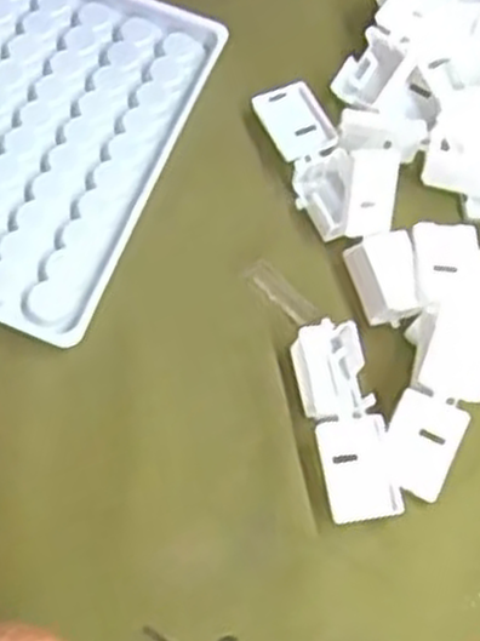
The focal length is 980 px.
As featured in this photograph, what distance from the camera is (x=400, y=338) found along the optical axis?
304mm

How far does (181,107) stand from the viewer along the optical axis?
0.320 m

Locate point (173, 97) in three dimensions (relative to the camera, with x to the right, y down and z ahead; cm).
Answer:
(-2.2, -7.5, 32.1)

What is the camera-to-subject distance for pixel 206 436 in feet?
0.921

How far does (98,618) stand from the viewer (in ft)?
0.862

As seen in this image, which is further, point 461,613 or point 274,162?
point 274,162

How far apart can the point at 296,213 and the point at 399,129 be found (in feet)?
0.144

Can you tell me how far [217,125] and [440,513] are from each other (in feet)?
0.454

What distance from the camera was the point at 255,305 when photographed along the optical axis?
300mm

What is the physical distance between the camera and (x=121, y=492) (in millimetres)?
271

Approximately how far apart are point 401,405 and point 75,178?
12.1 cm

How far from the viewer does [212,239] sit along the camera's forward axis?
304 mm

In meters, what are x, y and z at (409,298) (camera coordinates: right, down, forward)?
(0.050, -0.007, 0.295)

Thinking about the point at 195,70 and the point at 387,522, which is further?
the point at 195,70

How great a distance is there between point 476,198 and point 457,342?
0.058m

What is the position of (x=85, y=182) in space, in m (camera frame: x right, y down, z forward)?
(-0.049, -0.044, 0.305)

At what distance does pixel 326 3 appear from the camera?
347 millimetres

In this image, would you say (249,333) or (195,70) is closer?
(249,333)

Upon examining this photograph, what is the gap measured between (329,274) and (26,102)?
0.374 ft

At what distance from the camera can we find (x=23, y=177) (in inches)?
11.94

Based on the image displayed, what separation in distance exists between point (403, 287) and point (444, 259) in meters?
0.016
